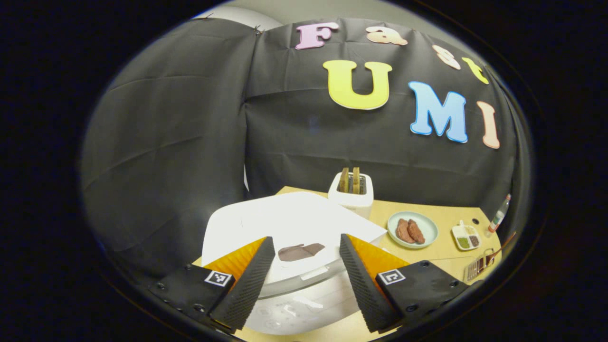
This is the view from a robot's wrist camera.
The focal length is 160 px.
**Question:** Quick one: the point at (399, 164) or the point at (261, 186), which is farther out from the camera?
**Answer:** The point at (261, 186) is farther.

**Question:** depth check: the point at (291, 94) vs the point at (414, 260), which is farther
**Answer:** The point at (291, 94), by depth.

**Question:** For this photo, is the point at (412, 162) or the point at (211, 205) closer to the camera?
**Answer:** The point at (412, 162) is the nearer one.

**Question:** Can you measure the point at (412, 162) to the point at (291, 94)?
**Answer:** 75.0cm or so.

**Question:** Say the depth of the point at (224, 109).
**Answer:** Roughly 74.0cm from the viewpoint.

**Question:** Judging from the image, how far is the point at (414, 260) from the point at (399, 164)?
**Answer:** ~51.8cm

